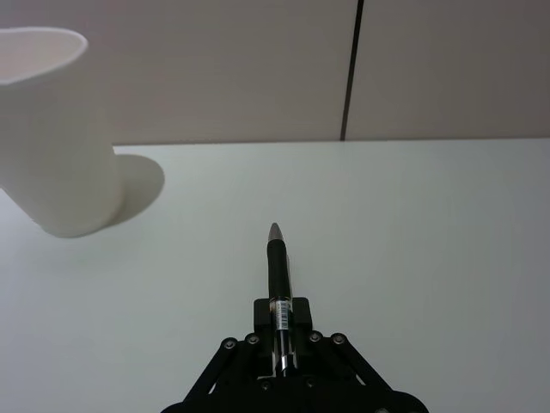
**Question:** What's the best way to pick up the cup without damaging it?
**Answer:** Grip it gently around the sides, since squeezing too hard could crush or tip it.

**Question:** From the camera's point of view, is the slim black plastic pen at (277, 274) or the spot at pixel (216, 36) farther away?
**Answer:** The spot at pixel (216, 36) is more distant.

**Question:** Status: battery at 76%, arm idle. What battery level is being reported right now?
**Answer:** 76%

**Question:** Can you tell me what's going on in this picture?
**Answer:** A black gripper holds a pen above a white surface, with a white cup standing to the left near a plain, light-coloured panel.

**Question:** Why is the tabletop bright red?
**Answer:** The tabletop isn't red; it's white.

